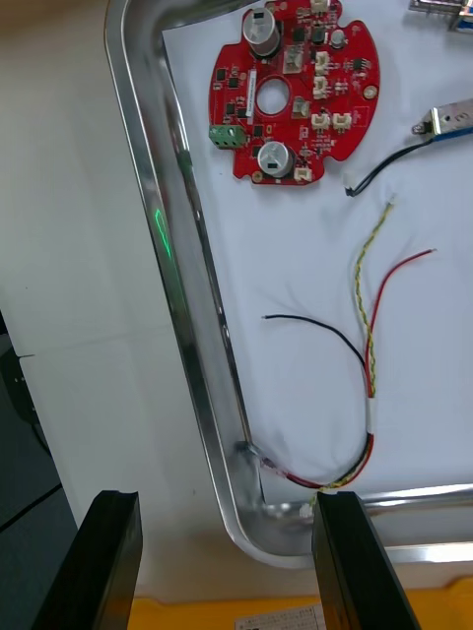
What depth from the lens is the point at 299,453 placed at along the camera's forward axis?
0.25 m

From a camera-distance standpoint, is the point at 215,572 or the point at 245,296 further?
the point at 215,572

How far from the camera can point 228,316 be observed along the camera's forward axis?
0.24 metres

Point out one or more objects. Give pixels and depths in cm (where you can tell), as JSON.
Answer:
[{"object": "board", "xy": [293, 90], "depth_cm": 20.1}, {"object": "black cable", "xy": [319, 323]}]

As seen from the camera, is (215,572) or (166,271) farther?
(215,572)

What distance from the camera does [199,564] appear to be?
0.940ft

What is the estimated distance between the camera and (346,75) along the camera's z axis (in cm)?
19.2

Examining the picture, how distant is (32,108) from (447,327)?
0.28 m

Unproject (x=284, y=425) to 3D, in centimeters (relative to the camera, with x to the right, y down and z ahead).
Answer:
(3.6, 7.2, 25.0)

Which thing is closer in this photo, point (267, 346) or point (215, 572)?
point (267, 346)

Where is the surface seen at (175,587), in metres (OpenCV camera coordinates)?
(-0.040, 0.209, 0.294)

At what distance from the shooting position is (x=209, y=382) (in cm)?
22.5

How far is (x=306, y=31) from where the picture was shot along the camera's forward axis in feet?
0.64

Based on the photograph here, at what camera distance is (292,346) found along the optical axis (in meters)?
0.24

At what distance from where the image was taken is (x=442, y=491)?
242 mm

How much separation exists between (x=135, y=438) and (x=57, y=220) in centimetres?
15.6

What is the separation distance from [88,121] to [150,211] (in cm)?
8.1

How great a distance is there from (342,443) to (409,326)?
3.34 inches
